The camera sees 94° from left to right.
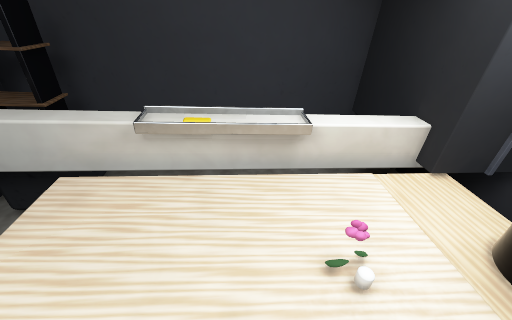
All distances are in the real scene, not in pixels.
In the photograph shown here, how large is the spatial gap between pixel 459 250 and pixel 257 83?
7.027 ft

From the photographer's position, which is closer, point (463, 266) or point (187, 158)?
point (463, 266)

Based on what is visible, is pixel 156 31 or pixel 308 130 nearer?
pixel 308 130

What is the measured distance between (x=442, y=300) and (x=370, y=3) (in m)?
2.49

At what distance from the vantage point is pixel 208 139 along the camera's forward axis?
1581mm

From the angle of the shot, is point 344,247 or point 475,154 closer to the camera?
point 344,247

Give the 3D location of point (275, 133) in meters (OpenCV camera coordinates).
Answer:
(0.125, -0.170, 1.528)

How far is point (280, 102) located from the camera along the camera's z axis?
2723mm

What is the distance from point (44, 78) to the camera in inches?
74.15

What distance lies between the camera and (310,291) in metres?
0.93

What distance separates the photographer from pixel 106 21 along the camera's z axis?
2159 millimetres

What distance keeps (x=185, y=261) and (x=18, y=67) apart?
2688mm

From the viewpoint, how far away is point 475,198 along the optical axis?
1512 mm

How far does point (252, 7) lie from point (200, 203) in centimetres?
190.0

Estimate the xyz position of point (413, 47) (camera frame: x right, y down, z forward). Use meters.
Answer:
(1.230, -0.879, 1.864)

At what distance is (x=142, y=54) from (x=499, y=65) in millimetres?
2706

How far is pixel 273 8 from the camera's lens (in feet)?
7.33

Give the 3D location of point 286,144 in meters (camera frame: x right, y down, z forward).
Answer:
(0.212, -0.108, 1.660)

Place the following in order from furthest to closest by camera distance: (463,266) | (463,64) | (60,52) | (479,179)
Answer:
(60,52) → (479,179) → (463,64) → (463,266)

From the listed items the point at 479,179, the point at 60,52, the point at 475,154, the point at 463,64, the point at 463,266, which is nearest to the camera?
the point at 463,266

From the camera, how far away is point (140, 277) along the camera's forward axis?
3.094 feet

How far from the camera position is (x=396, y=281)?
3.244ft

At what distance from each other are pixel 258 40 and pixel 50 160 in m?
1.98
